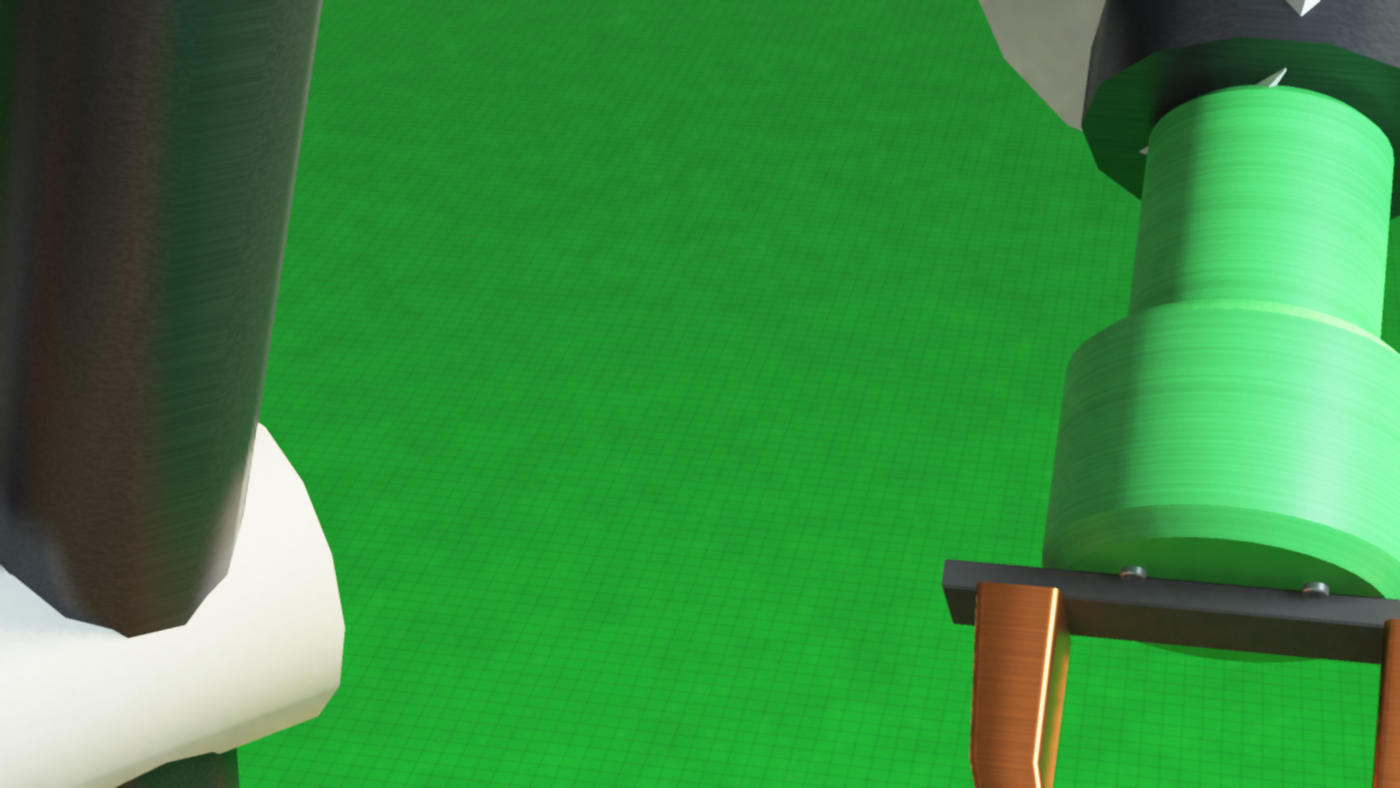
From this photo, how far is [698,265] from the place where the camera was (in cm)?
307.8

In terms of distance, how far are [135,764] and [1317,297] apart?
1.295ft

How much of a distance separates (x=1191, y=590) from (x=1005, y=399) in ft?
7.454

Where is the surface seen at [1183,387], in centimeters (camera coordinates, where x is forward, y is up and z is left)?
(49.9, 0.1, -9.1)

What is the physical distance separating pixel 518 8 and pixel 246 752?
77.93 inches

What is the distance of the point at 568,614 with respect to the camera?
7.759ft

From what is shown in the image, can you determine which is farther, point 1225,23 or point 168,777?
point 168,777

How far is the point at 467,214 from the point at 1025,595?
2.737 m

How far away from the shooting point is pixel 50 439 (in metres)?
0.695

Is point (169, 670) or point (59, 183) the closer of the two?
point (59, 183)

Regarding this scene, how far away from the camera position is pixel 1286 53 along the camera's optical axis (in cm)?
52.8

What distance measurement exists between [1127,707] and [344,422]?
88.9cm

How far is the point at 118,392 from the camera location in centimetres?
68.2

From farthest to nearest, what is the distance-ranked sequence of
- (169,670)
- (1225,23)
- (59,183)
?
(169,670), (59,183), (1225,23)

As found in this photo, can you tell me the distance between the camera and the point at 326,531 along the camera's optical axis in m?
2.497

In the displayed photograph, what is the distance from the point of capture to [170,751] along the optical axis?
0.770m

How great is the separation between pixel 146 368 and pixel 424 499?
188.6 centimetres

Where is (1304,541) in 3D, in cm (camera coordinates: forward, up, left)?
(48.6, -2.7, -11.0)

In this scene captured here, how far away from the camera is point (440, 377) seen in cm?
280.1

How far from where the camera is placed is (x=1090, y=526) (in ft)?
1.645

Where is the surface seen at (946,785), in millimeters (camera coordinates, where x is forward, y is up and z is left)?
(2130, -313, -197)

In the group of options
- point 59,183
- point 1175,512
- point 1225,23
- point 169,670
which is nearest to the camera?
point 1175,512
